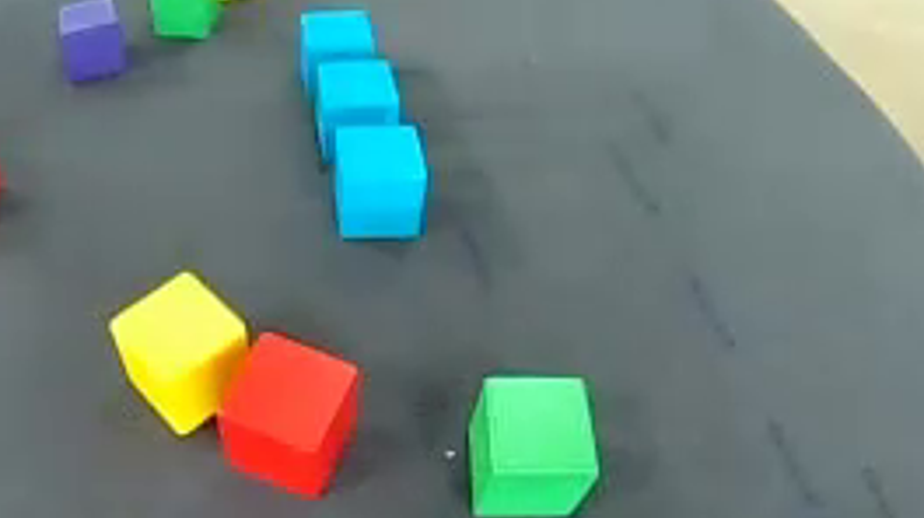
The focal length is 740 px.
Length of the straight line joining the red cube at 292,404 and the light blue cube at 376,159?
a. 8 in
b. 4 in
b
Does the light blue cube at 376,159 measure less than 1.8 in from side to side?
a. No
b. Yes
b
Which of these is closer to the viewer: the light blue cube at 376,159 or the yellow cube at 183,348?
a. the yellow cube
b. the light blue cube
a
